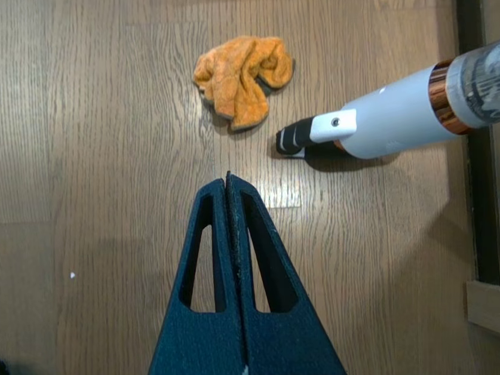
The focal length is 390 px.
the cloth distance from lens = 0.53m
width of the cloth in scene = 0.13m
